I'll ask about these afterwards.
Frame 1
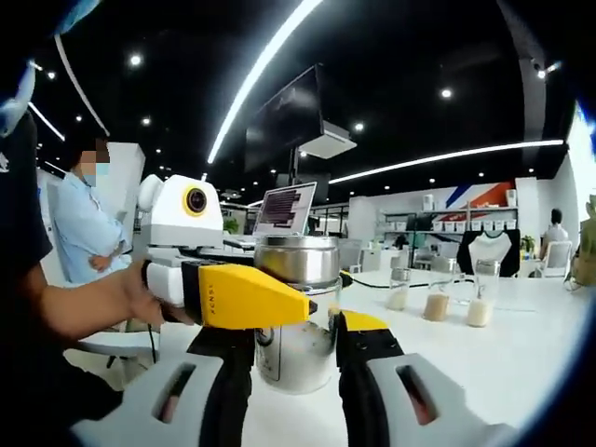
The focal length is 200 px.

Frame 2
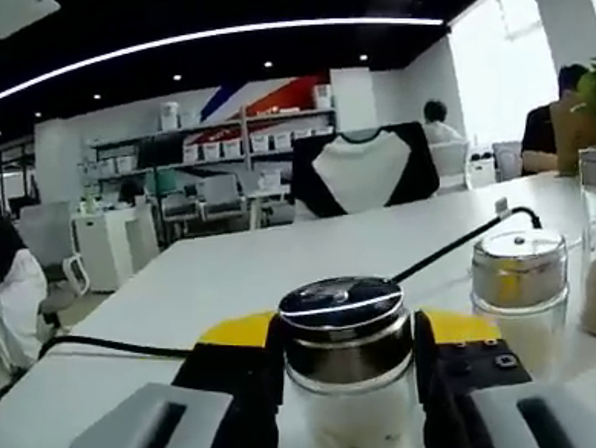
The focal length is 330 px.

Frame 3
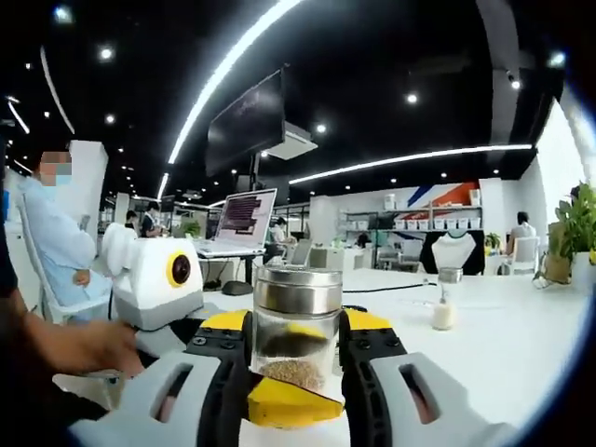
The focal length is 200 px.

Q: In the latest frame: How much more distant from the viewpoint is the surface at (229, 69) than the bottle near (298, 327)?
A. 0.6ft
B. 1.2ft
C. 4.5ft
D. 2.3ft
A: C
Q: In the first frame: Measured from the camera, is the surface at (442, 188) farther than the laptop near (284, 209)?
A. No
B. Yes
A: B
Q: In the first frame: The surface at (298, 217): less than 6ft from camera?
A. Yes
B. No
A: A
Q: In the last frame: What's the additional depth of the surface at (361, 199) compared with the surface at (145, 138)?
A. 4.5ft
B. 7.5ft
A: B
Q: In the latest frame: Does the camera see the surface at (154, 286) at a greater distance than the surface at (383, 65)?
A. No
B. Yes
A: A
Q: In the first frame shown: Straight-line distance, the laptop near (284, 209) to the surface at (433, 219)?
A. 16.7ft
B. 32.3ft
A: A
